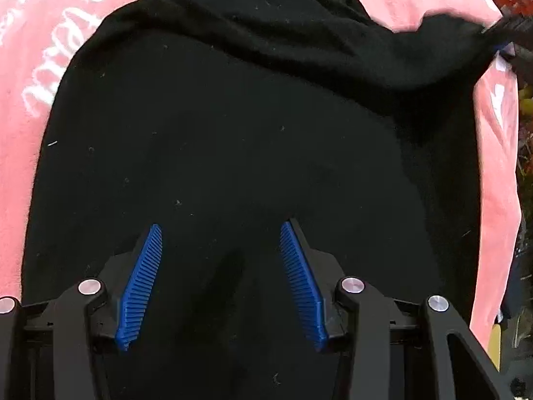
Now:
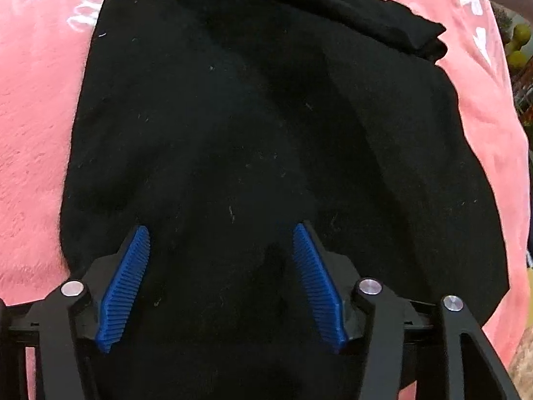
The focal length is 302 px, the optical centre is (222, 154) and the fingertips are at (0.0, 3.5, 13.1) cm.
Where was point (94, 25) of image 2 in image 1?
[51, 105]
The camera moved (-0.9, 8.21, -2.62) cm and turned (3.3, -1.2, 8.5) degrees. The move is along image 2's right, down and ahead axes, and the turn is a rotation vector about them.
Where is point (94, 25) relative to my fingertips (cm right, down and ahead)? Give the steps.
In image 1: (51, 105)
Lens distortion: too large to triangulate
Estimated depth ≈ 17.8 cm
Right of the camera ≈ -8.6 cm
Down from the camera ≈ -8.7 cm
Offset = (right, down, depth) - fingertips = (-8.6, -8.7, 17.8) - (0.0, 3.5, 13.1) = (-8.6, -12.2, 4.7) cm
Between the fingers? no
